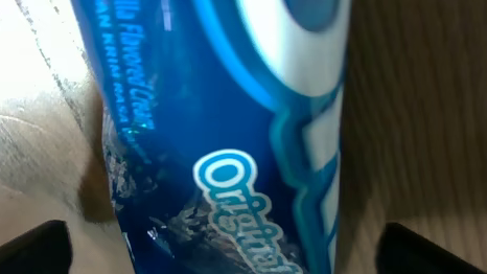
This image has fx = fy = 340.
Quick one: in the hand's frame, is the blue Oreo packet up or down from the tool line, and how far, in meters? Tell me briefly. 0.066 meters up.
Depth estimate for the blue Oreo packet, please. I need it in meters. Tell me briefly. Somewhere near 0.040 meters.
